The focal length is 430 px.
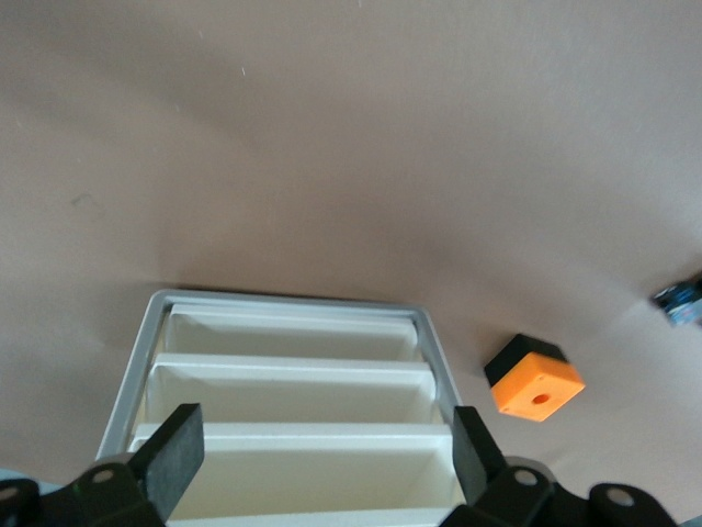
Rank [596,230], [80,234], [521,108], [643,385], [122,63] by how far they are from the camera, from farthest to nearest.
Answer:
[643,385]
[596,230]
[80,234]
[521,108]
[122,63]

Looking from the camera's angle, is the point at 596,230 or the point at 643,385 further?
the point at 643,385

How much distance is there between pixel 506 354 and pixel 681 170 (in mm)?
268

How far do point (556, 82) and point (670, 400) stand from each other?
1.883 feet

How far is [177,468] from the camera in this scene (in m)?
0.128

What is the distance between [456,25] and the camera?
306 mm

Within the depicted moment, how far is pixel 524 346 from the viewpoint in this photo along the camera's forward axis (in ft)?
1.673

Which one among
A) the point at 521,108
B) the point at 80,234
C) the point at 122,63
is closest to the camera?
the point at 122,63

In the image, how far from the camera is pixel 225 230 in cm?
39.5

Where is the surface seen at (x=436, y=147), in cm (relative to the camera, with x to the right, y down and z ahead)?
(7.0, -10.3, 36.4)

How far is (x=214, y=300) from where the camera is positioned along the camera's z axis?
42.4cm

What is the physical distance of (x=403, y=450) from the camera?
35.9 cm

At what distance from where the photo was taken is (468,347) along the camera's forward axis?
0.532 metres

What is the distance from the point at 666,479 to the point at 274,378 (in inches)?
34.33

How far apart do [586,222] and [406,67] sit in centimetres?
24.6

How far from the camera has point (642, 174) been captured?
0.398 meters

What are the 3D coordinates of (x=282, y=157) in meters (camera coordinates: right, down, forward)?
(-0.060, -0.093, 0.357)

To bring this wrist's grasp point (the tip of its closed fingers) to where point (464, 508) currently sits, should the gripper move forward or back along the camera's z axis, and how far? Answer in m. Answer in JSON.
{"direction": "back", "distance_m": 0.077}

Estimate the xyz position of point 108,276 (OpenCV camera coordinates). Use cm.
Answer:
(-24.2, 0.8, 41.5)

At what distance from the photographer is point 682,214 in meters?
0.432

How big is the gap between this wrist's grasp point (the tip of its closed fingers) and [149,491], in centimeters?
6.8

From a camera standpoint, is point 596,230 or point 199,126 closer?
point 199,126

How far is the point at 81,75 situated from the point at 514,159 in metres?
0.350

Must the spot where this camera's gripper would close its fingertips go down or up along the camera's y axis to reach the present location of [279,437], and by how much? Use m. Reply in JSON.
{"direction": "down", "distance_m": 0.067}

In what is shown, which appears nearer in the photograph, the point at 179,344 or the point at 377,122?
the point at 377,122

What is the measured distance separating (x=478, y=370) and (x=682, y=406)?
379 millimetres

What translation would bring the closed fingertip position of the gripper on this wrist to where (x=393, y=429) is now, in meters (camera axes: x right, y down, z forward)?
(0.042, 0.072, 0.188)
